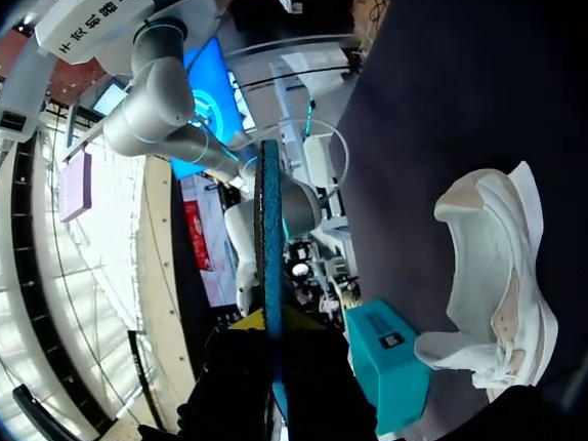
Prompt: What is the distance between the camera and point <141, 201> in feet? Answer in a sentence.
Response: From the lens, point <141, 201> is about 16.9 ft away.

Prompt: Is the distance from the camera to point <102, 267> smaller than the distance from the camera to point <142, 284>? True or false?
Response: true

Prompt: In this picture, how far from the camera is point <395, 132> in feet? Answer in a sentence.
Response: The picture puts point <395, 132> at a depth of 1.2 ft.

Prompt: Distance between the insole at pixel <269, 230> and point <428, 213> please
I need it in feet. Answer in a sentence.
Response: The 3D distance between the insole at pixel <269, 230> and point <428, 213> comes to 1.2 ft.

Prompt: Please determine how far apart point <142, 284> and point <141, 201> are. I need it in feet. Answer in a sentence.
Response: In the real scene, point <142, 284> and point <141, 201> are separated by 7.9 ft, point to point.

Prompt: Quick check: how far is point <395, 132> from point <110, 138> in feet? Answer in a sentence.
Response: Point <395, 132> and point <110, 138> sit about 1.8 ft from each other.

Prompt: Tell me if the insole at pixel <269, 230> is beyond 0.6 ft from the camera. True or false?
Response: false

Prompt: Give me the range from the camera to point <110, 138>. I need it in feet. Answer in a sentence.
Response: From where the picture was taken, point <110, 138> is about 0.9 ft away.

